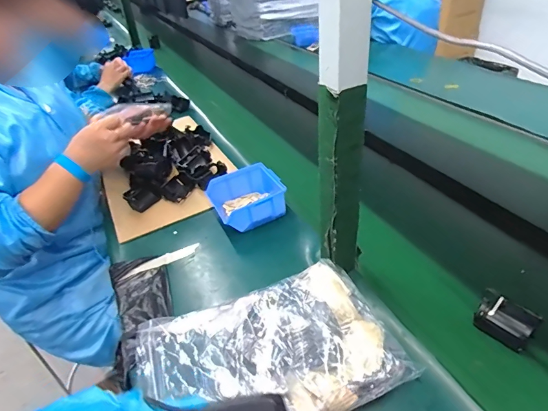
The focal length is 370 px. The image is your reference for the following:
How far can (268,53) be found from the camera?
2042mm

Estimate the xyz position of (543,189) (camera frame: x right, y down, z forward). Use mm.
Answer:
(641, -39, 890)

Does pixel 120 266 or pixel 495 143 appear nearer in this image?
pixel 120 266

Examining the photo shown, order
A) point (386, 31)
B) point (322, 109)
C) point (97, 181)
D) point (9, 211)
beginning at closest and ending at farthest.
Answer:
1. point (322, 109)
2. point (9, 211)
3. point (97, 181)
4. point (386, 31)

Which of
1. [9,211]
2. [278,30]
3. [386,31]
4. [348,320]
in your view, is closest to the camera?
[348,320]

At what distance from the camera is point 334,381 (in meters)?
0.433

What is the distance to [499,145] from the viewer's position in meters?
0.953

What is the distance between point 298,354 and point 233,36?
7.342 feet

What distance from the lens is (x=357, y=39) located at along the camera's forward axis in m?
0.387

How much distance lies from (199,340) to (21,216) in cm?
38.2

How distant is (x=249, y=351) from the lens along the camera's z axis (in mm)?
490

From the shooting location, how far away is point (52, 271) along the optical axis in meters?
0.805

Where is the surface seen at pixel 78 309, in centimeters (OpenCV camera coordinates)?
(-43.6, 23.2, 83.4)

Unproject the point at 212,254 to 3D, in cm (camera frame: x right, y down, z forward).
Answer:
(-11.3, 8.9, 68.3)

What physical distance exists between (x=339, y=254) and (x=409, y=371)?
0.176m

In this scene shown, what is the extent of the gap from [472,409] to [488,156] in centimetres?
71.8

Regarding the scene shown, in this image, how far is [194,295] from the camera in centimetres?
60.6

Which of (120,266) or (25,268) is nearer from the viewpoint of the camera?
(120,266)

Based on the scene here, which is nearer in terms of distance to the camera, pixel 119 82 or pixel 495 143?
pixel 495 143

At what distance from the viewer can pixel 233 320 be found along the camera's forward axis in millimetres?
554

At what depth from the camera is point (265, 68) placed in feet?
6.945

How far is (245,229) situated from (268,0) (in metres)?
1.562

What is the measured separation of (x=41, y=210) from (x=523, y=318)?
754 millimetres
